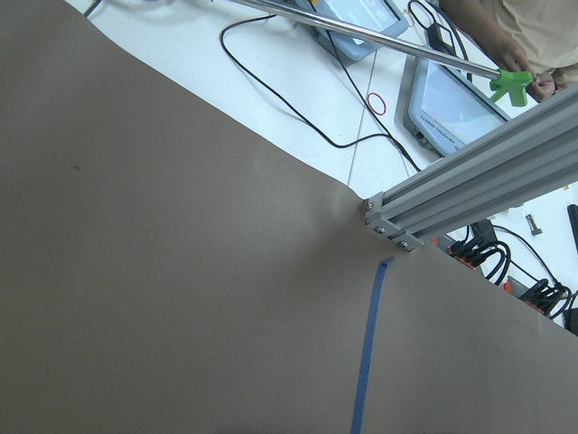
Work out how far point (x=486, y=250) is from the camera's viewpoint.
63.5 cm
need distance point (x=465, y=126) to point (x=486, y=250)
26.2 cm
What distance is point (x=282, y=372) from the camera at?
32.3 cm
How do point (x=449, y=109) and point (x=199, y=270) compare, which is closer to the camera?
Point (x=199, y=270)
